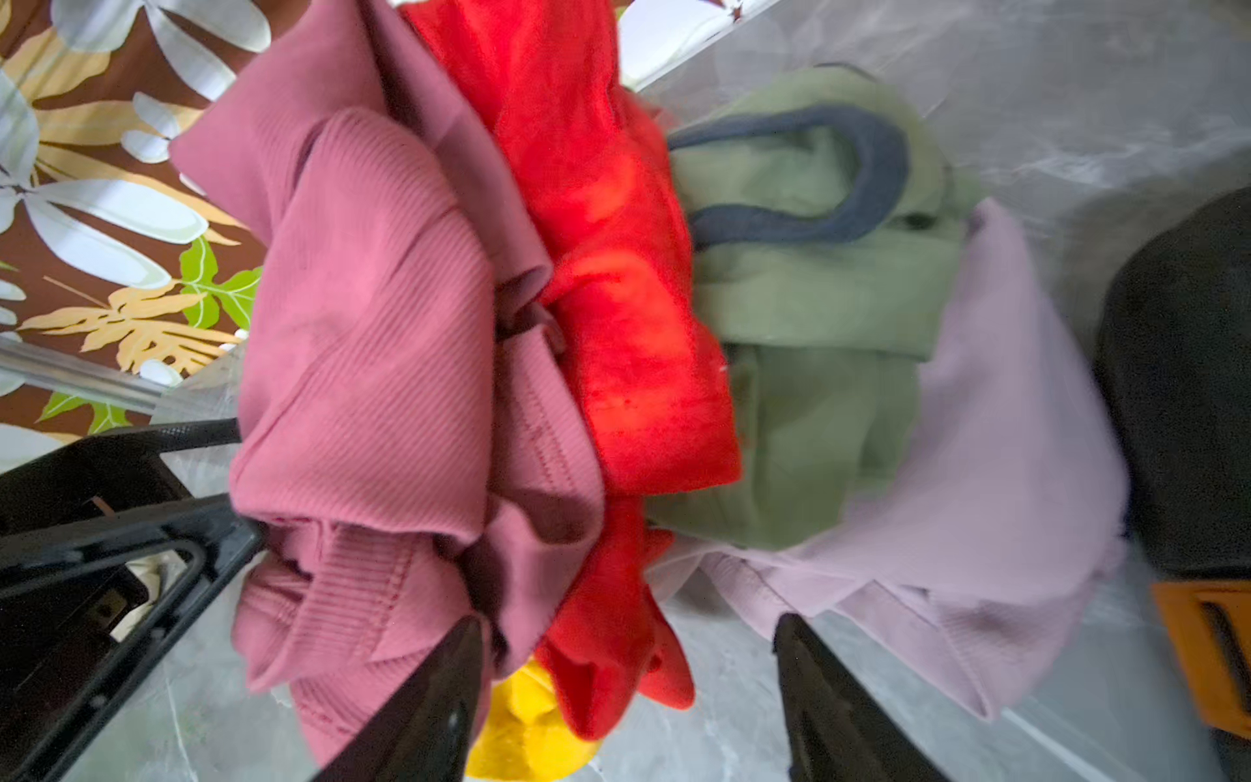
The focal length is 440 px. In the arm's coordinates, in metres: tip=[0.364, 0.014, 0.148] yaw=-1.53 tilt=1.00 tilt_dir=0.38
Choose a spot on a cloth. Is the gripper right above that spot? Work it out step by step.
Cloth: pixel (414, 470)
Where the gripper would land: (759, 626)
Gap right in the image ≈ -0.040 m
Gap up in the image ≈ 0.034 m
Image right, in the arm's axes = (cos(yaw), sin(yaw)) = (cos(-1.53), sin(-1.53)) = (0.041, -0.999)
Image up, in the arm's axes = (-sin(yaw), cos(yaw)) = (0.999, 0.041)
Move = gap right × image right + gap up × image up = -0.040 × (0.041, -0.999) + 0.034 × (0.999, 0.041) = (0.032, 0.041) m
Goal = tip + move = (0.364, 0.014) + (0.032, 0.041) = (0.396, 0.055) m
Distance to move = √(0.032² + 0.041²) = 0.052 m
Lined up (within 0.02 m)? 0.052 ≥ 0.02, so no
